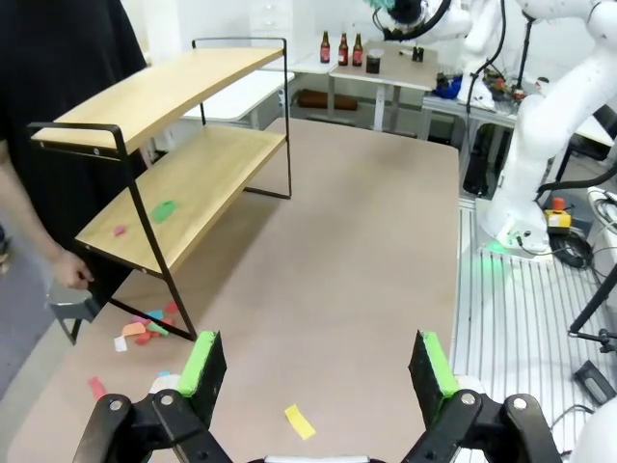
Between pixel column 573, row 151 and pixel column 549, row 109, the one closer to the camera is pixel column 549, row 109.
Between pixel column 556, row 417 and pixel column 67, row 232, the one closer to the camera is pixel column 556, row 417.
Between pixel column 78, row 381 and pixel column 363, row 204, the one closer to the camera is pixel column 78, row 381.
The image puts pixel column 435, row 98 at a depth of 176.2 cm.
